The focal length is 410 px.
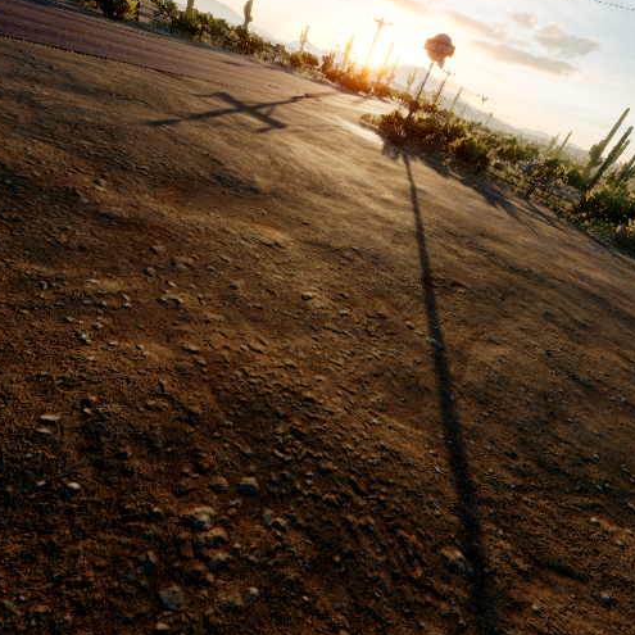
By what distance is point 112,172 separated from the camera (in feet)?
17.0

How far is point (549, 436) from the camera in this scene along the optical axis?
13.3 feet

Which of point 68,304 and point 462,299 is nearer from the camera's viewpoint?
point 68,304

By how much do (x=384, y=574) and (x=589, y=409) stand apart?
3.67 m

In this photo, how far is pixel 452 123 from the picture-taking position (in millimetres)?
28547

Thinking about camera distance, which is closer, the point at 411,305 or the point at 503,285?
the point at 411,305

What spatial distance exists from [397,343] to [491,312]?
237 cm

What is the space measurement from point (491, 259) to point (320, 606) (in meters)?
7.48

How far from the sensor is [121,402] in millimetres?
2595

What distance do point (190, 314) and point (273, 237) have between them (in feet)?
7.24

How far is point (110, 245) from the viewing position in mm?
3973

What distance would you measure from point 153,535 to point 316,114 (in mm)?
17394

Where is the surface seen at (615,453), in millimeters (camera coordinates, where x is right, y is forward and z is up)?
(3013, 4230, -1369)

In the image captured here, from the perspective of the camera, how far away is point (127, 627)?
70.1 inches

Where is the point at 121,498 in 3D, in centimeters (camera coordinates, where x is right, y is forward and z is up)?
(-103, 216, -95)

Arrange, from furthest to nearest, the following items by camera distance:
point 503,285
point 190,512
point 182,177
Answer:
1. point 503,285
2. point 182,177
3. point 190,512

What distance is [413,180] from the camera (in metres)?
12.2

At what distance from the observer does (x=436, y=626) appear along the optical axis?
224cm

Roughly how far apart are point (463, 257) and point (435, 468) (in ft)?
18.1

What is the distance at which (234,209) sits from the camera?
230 inches

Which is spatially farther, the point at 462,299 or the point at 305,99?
the point at 305,99

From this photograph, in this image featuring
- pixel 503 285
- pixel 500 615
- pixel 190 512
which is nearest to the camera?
pixel 190 512

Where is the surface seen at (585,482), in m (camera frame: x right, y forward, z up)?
(2.37, 3.70, -1.46)
